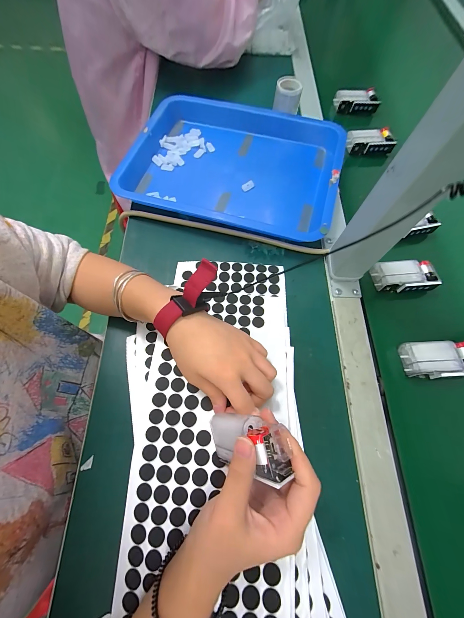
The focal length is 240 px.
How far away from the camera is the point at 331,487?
0.233m

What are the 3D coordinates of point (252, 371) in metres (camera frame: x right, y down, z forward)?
(0.018, 0.062, 0.219)

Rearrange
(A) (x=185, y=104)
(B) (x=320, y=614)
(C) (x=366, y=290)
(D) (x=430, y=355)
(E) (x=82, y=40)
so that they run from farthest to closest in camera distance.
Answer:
(E) (x=82, y=40), (A) (x=185, y=104), (C) (x=366, y=290), (D) (x=430, y=355), (B) (x=320, y=614)

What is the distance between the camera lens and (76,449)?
0.279 m

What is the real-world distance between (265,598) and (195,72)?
798mm

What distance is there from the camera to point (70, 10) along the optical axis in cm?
50.1

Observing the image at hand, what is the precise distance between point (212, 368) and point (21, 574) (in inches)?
9.65

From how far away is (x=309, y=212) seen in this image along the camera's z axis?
1.312 feet

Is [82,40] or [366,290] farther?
[82,40]

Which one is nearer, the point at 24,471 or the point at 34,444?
the point at 24,471

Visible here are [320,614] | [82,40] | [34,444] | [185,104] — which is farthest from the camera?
[82,40]

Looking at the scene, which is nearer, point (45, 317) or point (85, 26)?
point (45, 317)

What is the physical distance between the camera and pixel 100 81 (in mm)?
571

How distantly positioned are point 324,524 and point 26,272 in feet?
1.242

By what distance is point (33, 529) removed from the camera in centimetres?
18.8

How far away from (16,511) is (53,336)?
0.531ft

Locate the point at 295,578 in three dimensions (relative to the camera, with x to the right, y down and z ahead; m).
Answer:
(0.054, 0.233, 0.186)

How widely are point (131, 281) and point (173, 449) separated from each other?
0.178 meters

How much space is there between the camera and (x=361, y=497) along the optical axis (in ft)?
0.771

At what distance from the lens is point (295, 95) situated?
1.441 feet

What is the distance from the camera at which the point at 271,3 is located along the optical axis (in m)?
0.543

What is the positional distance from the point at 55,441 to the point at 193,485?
162 millimetres

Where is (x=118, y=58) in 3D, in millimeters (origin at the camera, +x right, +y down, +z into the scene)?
(-227, -489, 516)
